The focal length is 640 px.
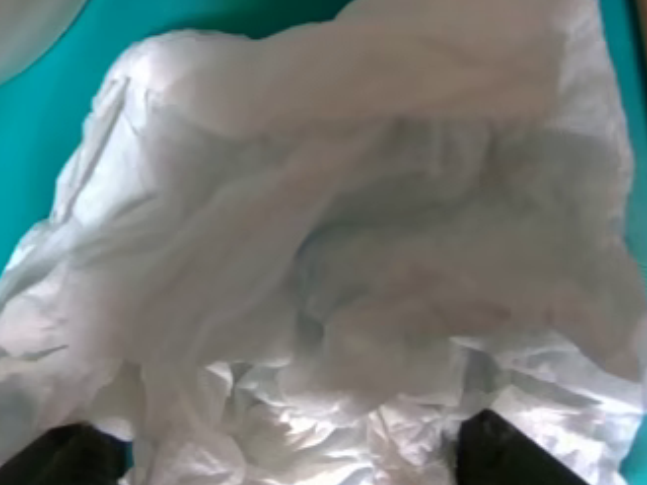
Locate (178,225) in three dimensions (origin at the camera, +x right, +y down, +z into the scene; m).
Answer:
(-0.018, -0.002, 0.079)

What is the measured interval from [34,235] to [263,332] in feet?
0.118

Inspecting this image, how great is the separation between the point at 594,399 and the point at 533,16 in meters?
0.050

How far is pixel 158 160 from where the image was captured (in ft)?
0.256

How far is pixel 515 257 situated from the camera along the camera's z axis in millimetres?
79

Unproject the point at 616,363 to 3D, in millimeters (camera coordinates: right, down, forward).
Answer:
(37, 15, 83)

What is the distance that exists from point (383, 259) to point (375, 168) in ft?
0.038

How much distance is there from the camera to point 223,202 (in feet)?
0.252

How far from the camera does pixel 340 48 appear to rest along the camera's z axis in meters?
0.072

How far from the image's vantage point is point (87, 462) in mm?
80

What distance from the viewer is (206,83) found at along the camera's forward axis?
0.245 ft

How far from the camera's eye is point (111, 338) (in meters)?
0.083

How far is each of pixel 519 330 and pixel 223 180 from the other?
4.1 cm

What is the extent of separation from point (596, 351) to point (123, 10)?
0.074 meters

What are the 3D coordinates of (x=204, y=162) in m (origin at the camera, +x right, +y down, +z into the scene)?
(-0.015, -0.010, 0.077)

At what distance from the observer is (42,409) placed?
0.283 ft

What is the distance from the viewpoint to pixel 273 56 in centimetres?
7.3
